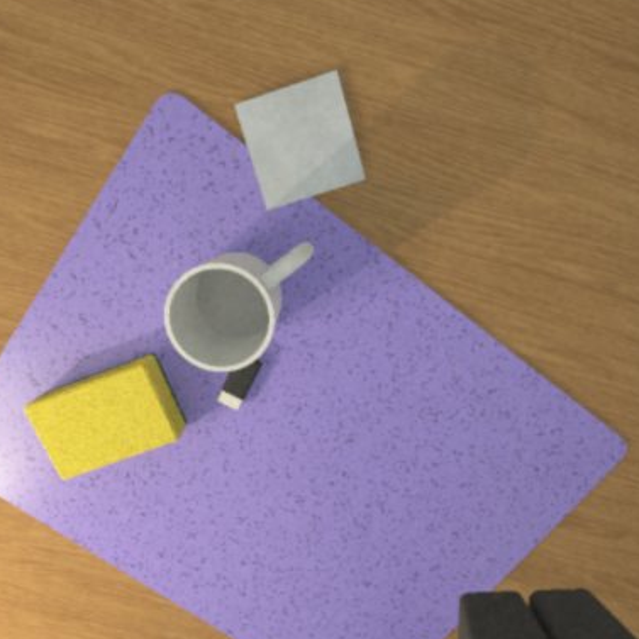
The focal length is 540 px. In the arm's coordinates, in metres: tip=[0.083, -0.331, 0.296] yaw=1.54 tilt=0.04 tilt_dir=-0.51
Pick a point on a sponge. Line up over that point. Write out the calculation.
Sponge: pixel (107, 416)
Where the gripper would land: (352, 285)
Gap right in the picture ≈ -0.185 m
Gap up in the picture ≈ -0.088 m
Picture right, in the arm's axes = (cos(yaw), sin(yaw)) = (cos(1.54), sin(1.54)) = (0.031, 1.000)
Picture up, in the arm's axes = (-sin(yaw), cos(yaw)) = (-1.000, 0.031)
Move = gap right × picture right + gap up × picture up = -0.185 × (0.031, 1.000) + (-0.088) × (-1.000, 0.031) = (0.082, -0.188) m
Target = tip + move = (0.083, -0.331) + (0.082, -0.188) = (0.165, -0.519) m
Distance to move = √(0.082² + (-0.188)²) = 0.205 m
Lined up before moving (within 0.02 m)? 0.205 ≥ 0.02, so no
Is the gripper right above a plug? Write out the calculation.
Plug: pixel (239, 383)
Where the gripper would land: (352, 285)
Gap right in the picture ≈ -0.088 m
Gap up in the picture ≈ -0.072 m
Picture right, in the arm's axes = (cos(yaw), sin(yaw)) = (cos(1.54), sin(1.54)) = (0.031, 1.000)
Picture up, in the arm's axes = (-sin(yaw), cos(yaw)) = (-1.000, 0.031)
Move = gap right × picture right + gap up × picture up = -0.088 × (0.031, 1.000) + (-0.072) × (-1.000, 0.031) = (0.069, -0.090) m
Target = tip + move = (0.083, -0.331) + (0.069, -0.090) = (0.152, -0.421) m
Distance to move = √(0.069² + (-0.090)²) = 0.113 m
Lined up (within 0.02 m)? 0.113 ≥ 0.02, so no
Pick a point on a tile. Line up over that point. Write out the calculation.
Tile: pixel (300, 139)
Where the gripper would land: (352, 285)
Gap right in the picture ≈ -0.035 m
Gap up in the picture ≈ 0.104 m
Picture right, in the arm's axes = (cos(yaw), sin(yaw)) = (cos(1.54), sin(1.54)) = (0.031, 1.000)
Picture up, in the arm's axes = (-sin(yaw), cos(yaw)) = (-1.000, 0.031)
Move = gap right × picture right + gap up × picture up = -0.035 × (0.031, 1.000) + 0.104 × (-1.000, 0.031) = (-0.105, -0.032) m
Target = tip + move = (0.083, -0.331) + (-0.105, -0.032) = (-0.022, -0.363) m
Distance to move = √((-0.105)² + (-0.032)²) = 0.110 m
Lined up before moving (within 0.02 m)? 0.110 ≥ 0.02, so no
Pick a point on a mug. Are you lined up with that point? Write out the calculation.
Mug: pixel (227, 307)
Where the gripper would land: (352, 285)
Gap right in the picture ≈ -0.095 m
Gap up in the picture ≈ -0.013 m
Picture right, in the arm's axes = (cos(yaw), sin(yaw)) = (cos(1.54), sin(1.54)) = (0.031, 1.000)
Picture up, in the arm's axes = (-sin(yaw), cos(yaw)) = (-1.000, 0.031)
Move = gap right × picture right + gap up × picture up = -0.095 × (0.031, 1.000) + (-0.013) × (-1.000, 0.031) = (0.010, -0.095) m
Target = tip + move = (0.083, -0.331) + (0.010, -0.095) = (0.093, -0.426) m
Distance to move = √(0.010² + (-0.095)²) = 0.096 m
Lined up (within 0.02 m)? 0.096 ≥ 0.02, so no
